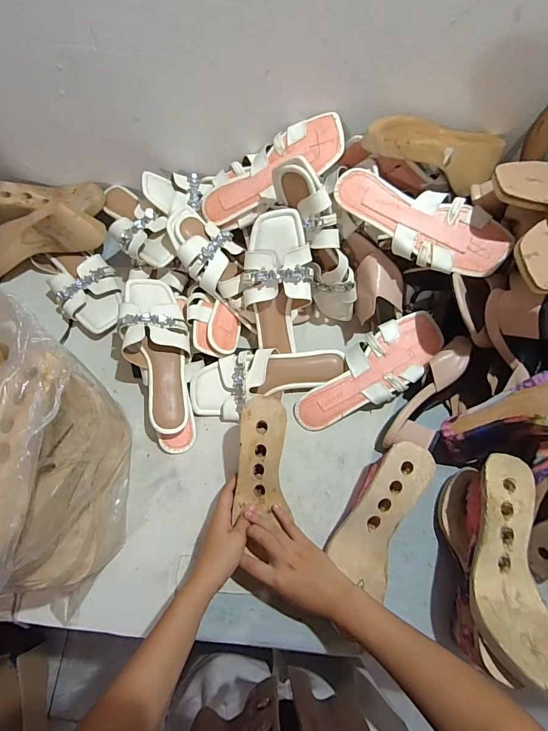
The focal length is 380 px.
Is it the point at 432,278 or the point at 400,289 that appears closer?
the point at 400,289

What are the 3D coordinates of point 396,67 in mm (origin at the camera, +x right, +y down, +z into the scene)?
(152, -372, 493)

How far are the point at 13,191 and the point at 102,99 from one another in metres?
0.243

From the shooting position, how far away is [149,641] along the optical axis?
14.53 inches

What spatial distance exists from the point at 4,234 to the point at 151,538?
0.542 metres

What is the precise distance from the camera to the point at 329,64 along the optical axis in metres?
0.493

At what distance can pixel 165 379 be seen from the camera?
55.9 cm

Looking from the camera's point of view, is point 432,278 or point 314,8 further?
point 432,278

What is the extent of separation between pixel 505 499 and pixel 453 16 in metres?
0.559

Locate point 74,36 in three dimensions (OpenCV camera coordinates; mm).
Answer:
(-252, -412, 471)

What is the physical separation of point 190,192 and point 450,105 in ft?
1.283

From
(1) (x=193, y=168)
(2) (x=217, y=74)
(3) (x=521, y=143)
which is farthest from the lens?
(1) (x=193, y=168)

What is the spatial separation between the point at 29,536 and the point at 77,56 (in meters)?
0.586

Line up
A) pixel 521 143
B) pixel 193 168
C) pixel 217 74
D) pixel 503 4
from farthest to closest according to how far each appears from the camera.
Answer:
pixel 193 168, pixel 521 143, pixel 217 74, pixel 503 4

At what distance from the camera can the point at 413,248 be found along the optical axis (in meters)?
0.521

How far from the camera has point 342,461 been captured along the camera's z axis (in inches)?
22.36

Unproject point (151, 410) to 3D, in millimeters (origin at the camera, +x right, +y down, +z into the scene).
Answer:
(-179, 66, 539)

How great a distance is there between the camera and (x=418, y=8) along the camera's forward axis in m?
0.439

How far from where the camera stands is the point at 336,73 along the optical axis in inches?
19.77

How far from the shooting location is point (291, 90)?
1.713 ft

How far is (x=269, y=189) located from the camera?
568 mm

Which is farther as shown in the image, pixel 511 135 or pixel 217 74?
pixel 511 135

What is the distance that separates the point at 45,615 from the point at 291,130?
74.4 centimetres
